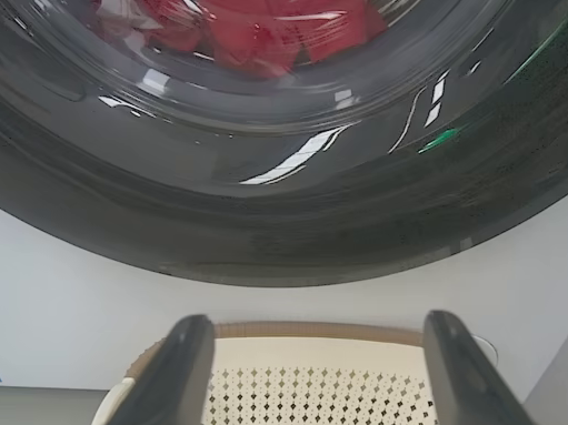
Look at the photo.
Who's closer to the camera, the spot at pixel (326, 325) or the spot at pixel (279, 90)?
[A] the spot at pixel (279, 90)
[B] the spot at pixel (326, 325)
A
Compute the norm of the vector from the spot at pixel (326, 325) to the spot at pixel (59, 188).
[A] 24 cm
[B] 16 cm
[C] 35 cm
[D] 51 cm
A
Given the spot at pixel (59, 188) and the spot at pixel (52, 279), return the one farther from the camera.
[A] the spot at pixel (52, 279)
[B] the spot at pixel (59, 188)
A
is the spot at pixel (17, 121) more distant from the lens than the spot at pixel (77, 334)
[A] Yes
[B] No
B
